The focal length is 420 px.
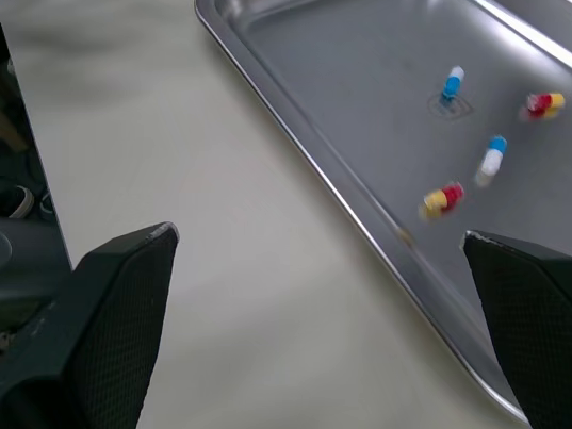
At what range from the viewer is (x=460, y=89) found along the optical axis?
0.766 feet

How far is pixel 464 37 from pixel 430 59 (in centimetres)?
3.3

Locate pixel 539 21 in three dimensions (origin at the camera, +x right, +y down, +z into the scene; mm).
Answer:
(160, -122, 256)

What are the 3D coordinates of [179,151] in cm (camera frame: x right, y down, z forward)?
(-5.4, -3.2, 21.3)

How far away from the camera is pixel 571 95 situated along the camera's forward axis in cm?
23.1

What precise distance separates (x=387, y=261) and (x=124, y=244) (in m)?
0.099

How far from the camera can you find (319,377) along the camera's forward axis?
0.153m

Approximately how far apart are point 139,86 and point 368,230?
16.2cm

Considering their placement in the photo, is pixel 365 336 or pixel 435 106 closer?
pixel 365 336

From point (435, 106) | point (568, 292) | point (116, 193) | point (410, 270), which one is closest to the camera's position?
point (568, 292)

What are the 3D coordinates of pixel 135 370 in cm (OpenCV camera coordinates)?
(-2.7, 2.8, 7.5)

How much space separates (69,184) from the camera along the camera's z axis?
8.00 inches

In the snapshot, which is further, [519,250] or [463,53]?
[463,53]

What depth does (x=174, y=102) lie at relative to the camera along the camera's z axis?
232 millimetres

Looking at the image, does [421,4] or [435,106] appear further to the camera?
[421,4]

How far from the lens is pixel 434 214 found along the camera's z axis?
18.9cm

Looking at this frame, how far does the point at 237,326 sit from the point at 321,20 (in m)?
0.204

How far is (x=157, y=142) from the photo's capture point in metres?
0.216

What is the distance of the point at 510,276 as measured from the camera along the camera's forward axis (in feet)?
0.268

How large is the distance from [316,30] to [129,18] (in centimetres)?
12.6

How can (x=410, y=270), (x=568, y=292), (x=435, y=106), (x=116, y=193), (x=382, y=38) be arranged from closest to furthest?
(x=568, y=292) → (x=410, y=270) → (x=116, y=193) → (x=435, y=106) → (x=382, y=38)

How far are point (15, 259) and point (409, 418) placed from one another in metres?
0.326

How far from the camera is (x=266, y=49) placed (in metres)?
0.253
